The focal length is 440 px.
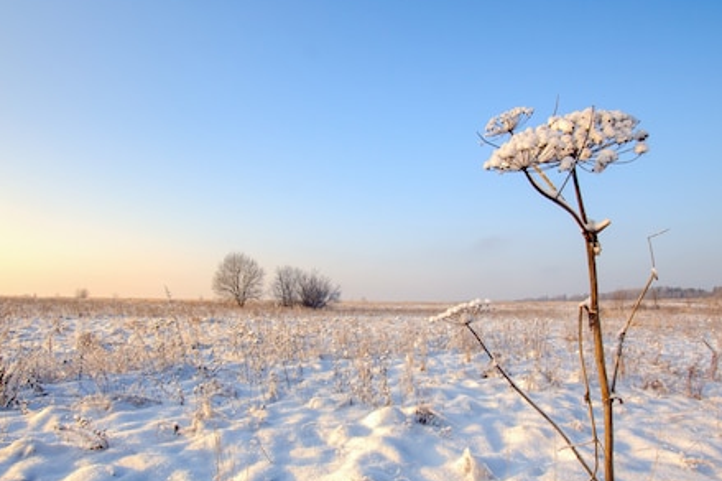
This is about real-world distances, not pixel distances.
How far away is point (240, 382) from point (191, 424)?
1.74 metres

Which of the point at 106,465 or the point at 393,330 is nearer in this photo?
the point at 106,465

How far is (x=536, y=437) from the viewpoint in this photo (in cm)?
382

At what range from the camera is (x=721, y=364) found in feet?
24.2

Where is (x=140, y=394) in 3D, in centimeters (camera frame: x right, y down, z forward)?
(-252, 179, 513)

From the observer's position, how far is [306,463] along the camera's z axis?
3.34m

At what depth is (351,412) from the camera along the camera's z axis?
15.2 ft

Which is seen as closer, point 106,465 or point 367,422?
point 106,465

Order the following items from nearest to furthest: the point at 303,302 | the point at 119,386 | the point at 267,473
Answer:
the point at 267,473 → the point at 119,386 → the point at 303,302

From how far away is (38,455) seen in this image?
129 inches

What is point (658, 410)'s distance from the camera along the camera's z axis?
4668mm

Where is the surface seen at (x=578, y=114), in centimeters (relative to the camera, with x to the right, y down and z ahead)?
(102, -58, 205)

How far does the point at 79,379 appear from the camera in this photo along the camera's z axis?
588 cm

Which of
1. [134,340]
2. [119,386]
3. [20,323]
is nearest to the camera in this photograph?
[119,386]

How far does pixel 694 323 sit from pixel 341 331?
40.2 ft

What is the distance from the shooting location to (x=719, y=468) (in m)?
3.26

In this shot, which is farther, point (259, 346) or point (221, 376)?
point (259, 346)

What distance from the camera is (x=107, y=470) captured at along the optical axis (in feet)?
10.1

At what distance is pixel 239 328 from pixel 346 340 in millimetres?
2530

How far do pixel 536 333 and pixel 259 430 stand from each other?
814 centimetres

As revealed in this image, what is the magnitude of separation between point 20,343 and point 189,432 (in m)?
6.71

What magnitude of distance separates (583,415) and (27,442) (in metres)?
4.98

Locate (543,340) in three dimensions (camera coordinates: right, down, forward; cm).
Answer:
(391, 215, 911)
